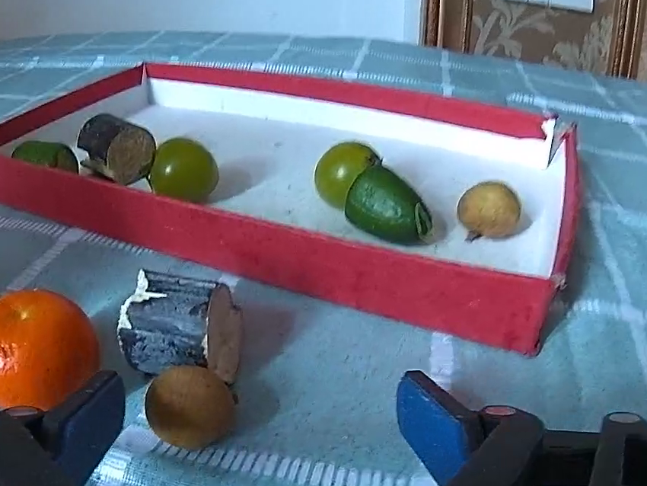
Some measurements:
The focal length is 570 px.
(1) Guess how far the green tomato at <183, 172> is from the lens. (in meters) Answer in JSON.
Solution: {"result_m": 0.273}
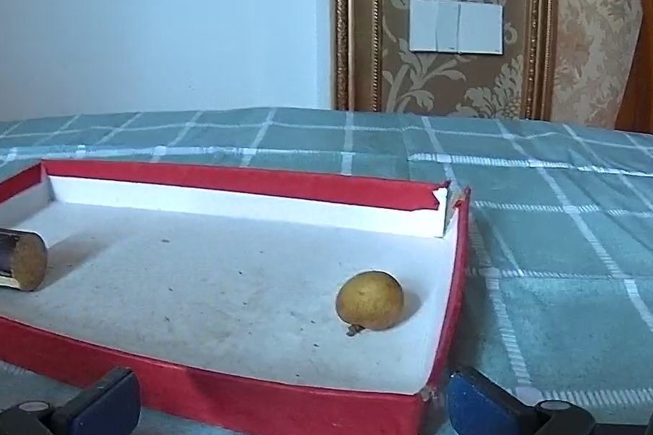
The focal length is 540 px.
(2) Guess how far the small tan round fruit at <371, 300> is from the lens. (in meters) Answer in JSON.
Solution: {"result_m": 0.235}
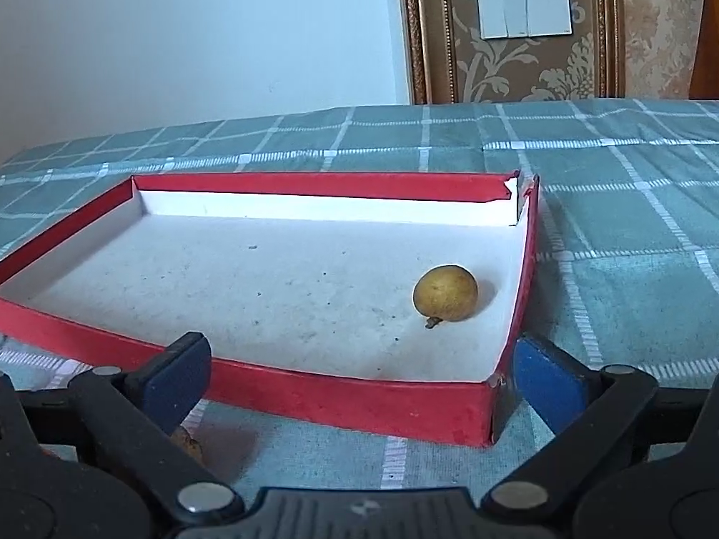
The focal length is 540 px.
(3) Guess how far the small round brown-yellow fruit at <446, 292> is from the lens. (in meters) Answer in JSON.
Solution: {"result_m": 0.242}
